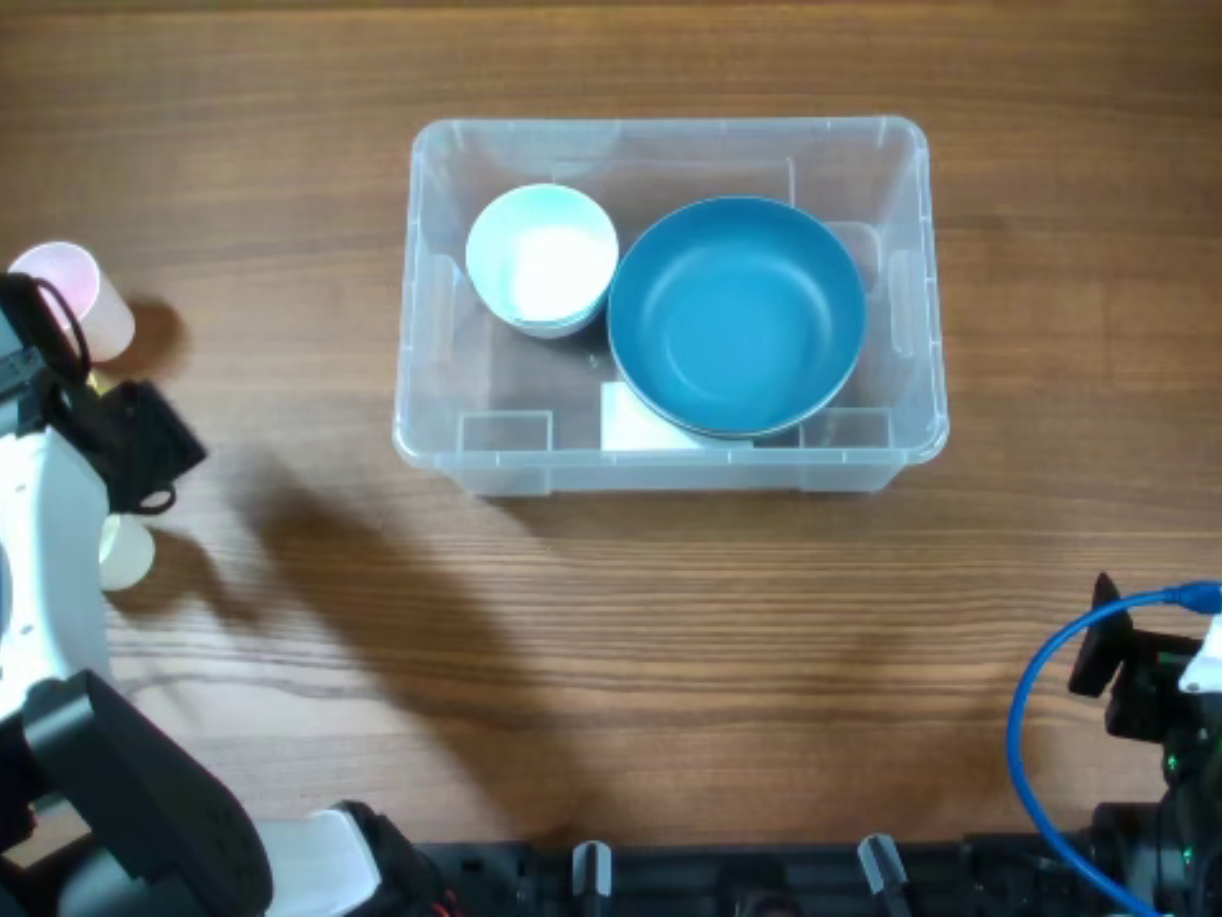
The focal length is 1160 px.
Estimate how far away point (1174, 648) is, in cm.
67.0
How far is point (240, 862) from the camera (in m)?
0.462
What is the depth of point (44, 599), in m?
0.471
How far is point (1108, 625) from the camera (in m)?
0.680
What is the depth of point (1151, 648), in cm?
66.8
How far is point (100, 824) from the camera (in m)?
0.421
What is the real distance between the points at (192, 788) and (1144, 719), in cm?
51.6
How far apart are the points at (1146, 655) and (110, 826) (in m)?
0.527
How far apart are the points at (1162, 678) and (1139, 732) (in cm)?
4.9
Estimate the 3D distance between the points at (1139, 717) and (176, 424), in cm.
64.0
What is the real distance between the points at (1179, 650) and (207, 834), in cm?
51.5
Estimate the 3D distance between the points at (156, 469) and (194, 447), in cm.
3.4
